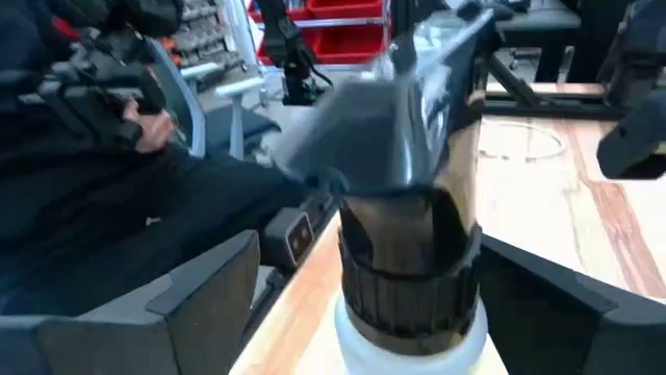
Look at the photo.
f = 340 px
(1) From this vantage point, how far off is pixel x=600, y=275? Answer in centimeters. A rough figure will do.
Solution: Looks like 31 cm.
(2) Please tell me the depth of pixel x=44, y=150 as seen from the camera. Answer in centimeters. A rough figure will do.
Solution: The depth is 45 cm.
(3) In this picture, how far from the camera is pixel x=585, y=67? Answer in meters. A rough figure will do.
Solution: 0.81 m, roughly.
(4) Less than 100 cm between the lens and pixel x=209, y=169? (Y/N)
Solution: Y
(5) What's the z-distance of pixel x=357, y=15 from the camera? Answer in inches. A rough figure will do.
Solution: Pixel x=357, y=15 sits about 102 in away.
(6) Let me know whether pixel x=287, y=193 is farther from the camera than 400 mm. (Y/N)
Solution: Y
